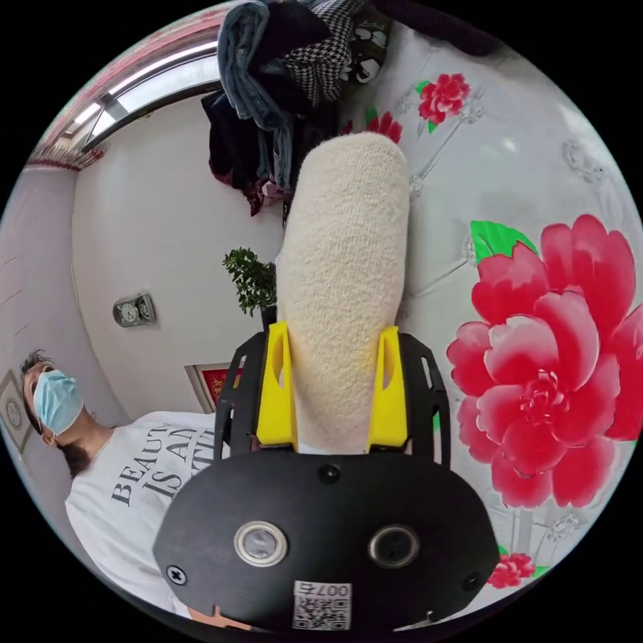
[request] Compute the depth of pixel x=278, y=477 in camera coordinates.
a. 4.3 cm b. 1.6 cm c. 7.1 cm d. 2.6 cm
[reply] a
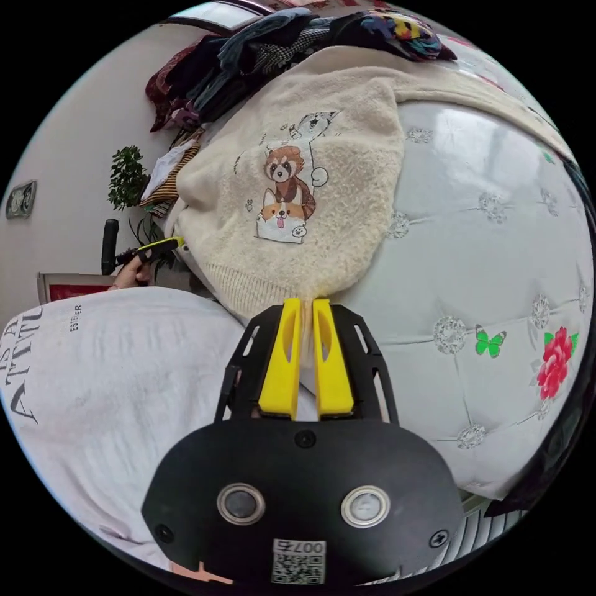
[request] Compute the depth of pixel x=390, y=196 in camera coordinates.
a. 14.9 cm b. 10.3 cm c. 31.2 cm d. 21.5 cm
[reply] a
